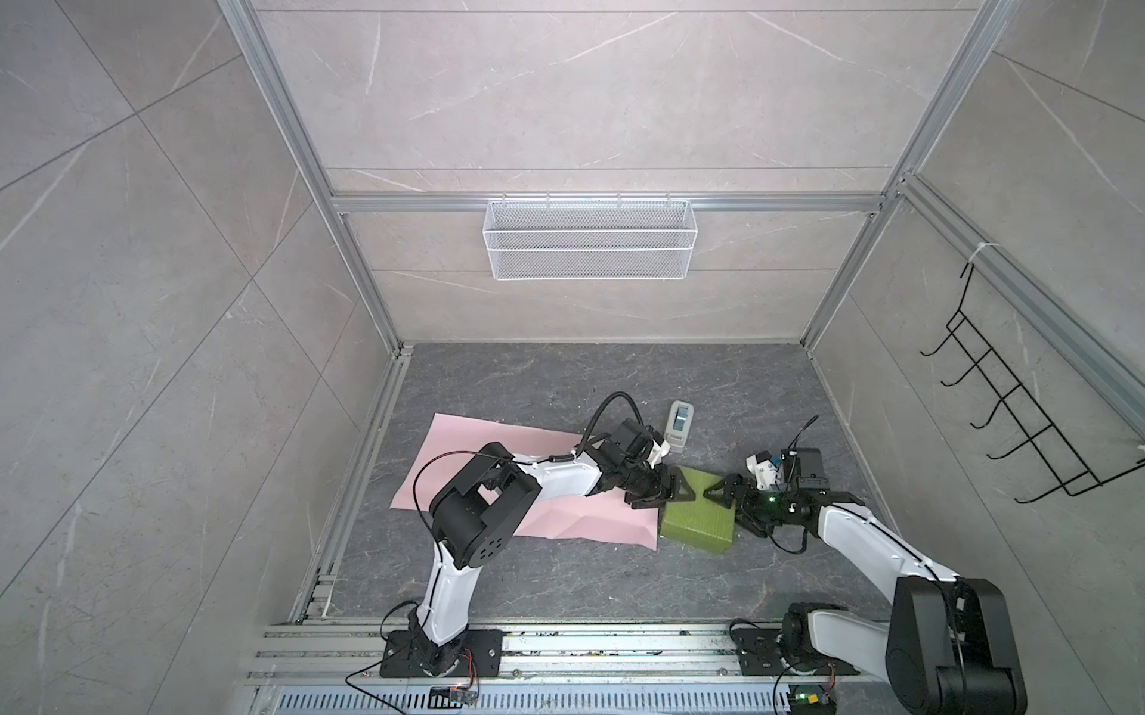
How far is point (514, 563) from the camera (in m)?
0.851
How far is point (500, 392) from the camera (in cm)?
111.9
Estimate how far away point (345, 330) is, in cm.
102.3
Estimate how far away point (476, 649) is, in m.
0.751
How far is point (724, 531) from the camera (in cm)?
81.4
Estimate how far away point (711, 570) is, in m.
0.849
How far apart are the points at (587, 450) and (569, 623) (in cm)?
34.3
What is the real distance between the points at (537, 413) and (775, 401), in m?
0.604
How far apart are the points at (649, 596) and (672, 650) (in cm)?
9.2
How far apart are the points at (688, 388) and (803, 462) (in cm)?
44.6
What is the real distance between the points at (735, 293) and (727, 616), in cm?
75.5
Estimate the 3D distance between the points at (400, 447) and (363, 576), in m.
0.287
